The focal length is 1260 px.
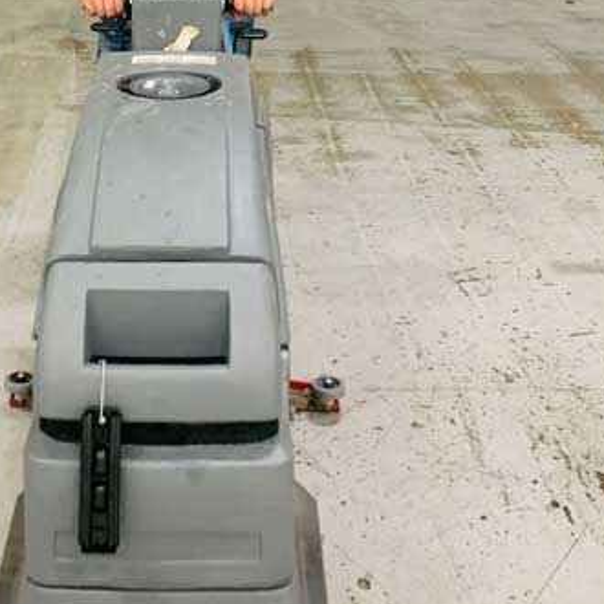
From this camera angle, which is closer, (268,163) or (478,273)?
(268,163)

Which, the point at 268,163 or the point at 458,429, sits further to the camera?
the point at 458,429

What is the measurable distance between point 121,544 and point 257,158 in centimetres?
48

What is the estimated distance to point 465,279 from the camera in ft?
9.05

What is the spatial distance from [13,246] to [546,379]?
1211 millimetres

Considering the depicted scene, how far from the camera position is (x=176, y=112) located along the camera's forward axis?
1.56m

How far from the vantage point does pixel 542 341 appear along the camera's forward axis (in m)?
2.50

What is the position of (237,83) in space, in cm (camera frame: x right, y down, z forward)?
(-9, -29, 165)

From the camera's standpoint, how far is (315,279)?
2.71 m

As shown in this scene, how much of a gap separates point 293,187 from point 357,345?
900mm

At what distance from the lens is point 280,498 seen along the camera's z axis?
1408 mm

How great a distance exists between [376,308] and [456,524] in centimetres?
75

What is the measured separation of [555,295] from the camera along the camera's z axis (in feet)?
8.85

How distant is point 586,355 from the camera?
2.45m

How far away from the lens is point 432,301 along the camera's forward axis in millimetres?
2636

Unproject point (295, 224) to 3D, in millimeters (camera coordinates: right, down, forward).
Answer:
(-15, -185, 3005)

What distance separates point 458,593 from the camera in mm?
1760

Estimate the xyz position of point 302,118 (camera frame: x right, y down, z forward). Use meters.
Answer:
(0.00, -0.56, 3.83)

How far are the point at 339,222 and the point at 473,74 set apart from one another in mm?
1551

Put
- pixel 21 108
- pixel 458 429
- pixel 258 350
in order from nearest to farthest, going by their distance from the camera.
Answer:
pixel 258 350, pixel 458 429, pixel 21 108

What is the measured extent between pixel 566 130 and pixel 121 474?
271 cm

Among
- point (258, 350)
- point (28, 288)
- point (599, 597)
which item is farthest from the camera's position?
point (28, 288)

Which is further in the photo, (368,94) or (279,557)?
(368,94)
